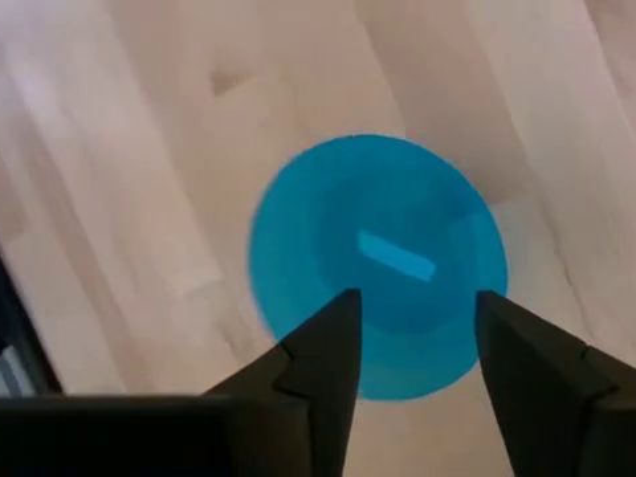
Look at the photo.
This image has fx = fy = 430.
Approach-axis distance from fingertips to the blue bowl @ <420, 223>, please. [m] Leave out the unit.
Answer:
0.096
